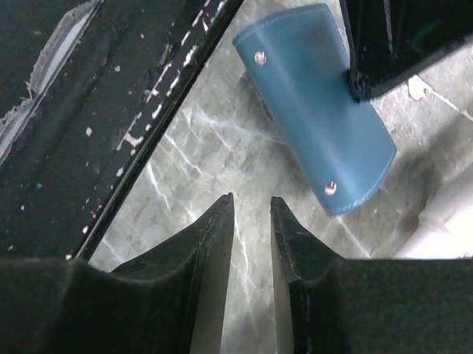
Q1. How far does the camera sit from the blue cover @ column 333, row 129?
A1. ~17.7cm

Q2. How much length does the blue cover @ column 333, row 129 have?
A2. ~10.4cm

